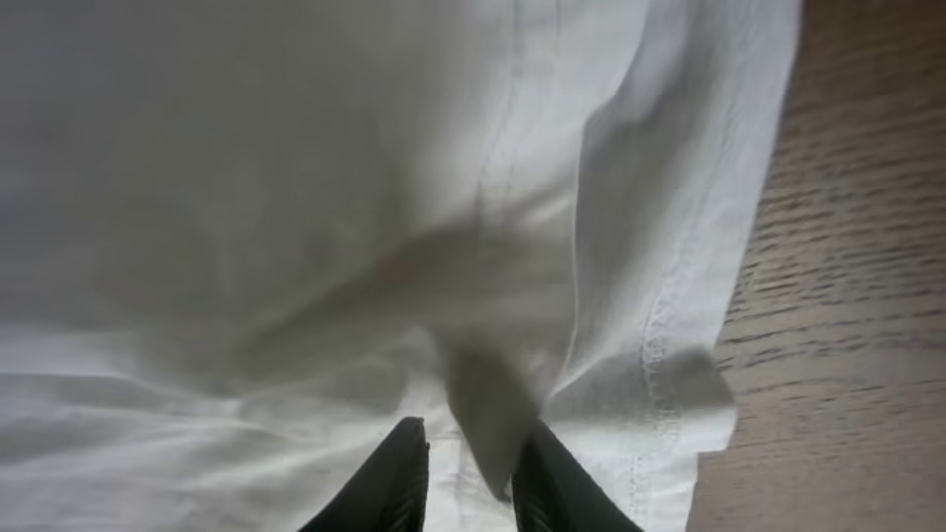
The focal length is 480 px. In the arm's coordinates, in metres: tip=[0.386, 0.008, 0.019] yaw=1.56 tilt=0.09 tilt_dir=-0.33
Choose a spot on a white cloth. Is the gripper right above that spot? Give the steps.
White cloth: pixel (356, 201)
Where the gripper would land: (471, 352)
Error right in the image ~ -0.024 m
Error up in the image ~ 0.039 m
Image right, in the arm's axes = (cos(yaw), sin(yaw)) = (cos(1.56), sin(1.56)) = (0.011, 1.000)
Image up, in the arm's axes = (-sin(yaw), cos(yaw)) = (-1.000, 0.011)
Move = error right * image right + error up * image up = -0.024 * (0.011, 1.000) + 0.039 * (-1.000, 0.011) = (-0.039, -0.024) m
New position = tip + move = (0.386, 0.008) + (-0.039, -0.024) = (0.347, -0.016) m
Length of the move = sqrt((-0.039)**2 + (-0.024)**2) = 0.046 m
Lined up (within 0.02 m)? 0.046 >= 0.02, so no
